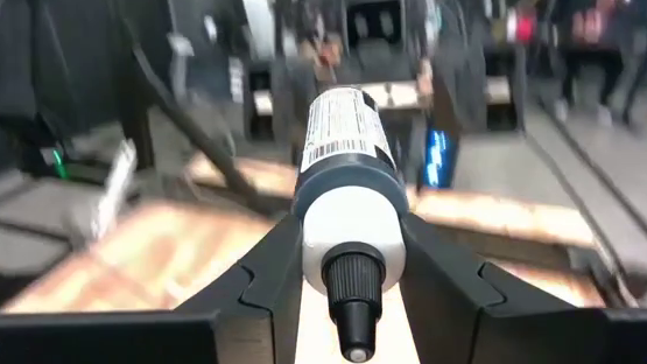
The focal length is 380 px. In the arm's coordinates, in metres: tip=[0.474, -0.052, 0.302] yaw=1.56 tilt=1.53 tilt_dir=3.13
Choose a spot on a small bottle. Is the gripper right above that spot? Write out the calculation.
Small bottle: at (350, 203)
Where the gripper would land: (357, 233)
Error right in the image ~ -0.004 m
Error up in the image ~ -0.008 m (as if seen from straight overhead; perspective puts the point's pixel above the landing spot)
Image right, in the arm's axes = (cos(yaw), sin(yaw)) = (cos(1.56), sin(1.56)) = (0.011, 1.000)
Image up, in the arm's axes = (-sin(yaw), cos(yaw)) = (-1.000, 0.011)
Move = error right * image right + error up * image up = -0.004 * (0.011, 1.000) + (-0.008) * (-1.000, 0.011) = (0.008, -0.004) m
Target = tip + move = (0.474, -0.052) + (0.008, -0.004) = (0.482, -0.056) m
Length of the move = sqrt(0.008**2 + (-0.004)**2) = 0.009 m
Lined up (within 0.02 m)? 0.009 < 0.02, so yes
